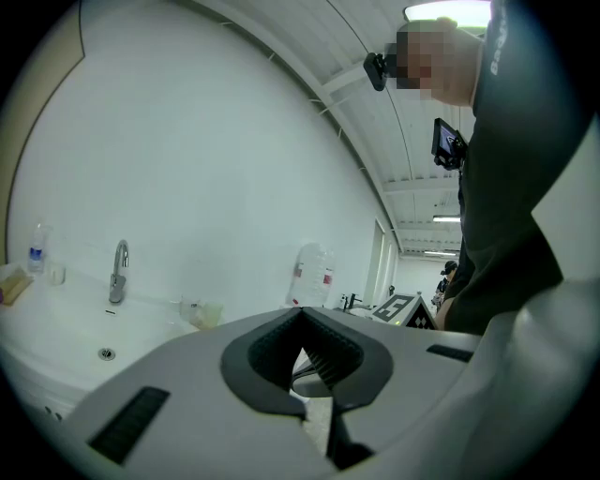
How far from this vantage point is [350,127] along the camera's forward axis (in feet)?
4.25

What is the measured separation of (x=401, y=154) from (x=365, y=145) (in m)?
0.53

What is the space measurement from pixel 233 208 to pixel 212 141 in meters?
0.39

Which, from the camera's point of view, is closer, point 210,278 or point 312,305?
point 210,278

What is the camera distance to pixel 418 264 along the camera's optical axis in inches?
137.70

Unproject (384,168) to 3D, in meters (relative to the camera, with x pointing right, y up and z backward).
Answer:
(1.349, 1.137, -1.892)

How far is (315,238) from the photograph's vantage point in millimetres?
1189

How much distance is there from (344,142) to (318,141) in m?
0.62

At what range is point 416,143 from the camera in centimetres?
127.9

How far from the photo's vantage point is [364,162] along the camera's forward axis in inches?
67.97

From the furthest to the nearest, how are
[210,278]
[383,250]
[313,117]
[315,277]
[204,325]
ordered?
[383,250], [313,117], [315,277], [210,278], [204,325]

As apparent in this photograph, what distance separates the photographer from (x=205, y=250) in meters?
0.61

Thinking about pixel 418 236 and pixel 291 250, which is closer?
pixel 291 250

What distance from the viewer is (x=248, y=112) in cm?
69.5

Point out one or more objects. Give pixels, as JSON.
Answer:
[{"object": "faucet", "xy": [115, 276]}]

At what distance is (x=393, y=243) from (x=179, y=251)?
444.5 cm

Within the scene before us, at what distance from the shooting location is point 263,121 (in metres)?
0.78

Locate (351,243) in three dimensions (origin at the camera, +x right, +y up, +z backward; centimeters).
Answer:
(64.1, -3.6, -168.6)
